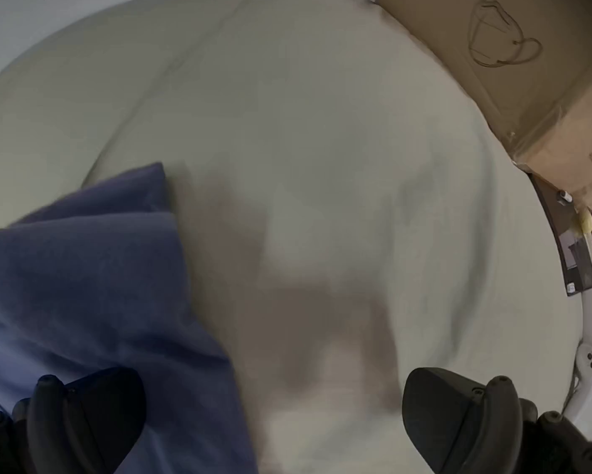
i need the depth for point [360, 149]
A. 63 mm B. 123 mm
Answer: B
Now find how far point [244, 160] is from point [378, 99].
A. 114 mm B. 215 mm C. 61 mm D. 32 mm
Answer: A
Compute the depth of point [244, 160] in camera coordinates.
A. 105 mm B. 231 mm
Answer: A
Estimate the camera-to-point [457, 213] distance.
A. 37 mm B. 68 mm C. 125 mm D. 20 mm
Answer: C
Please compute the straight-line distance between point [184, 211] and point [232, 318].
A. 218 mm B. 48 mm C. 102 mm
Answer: B
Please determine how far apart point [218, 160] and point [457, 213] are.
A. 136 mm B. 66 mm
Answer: A
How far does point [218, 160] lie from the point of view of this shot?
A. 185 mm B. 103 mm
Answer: B
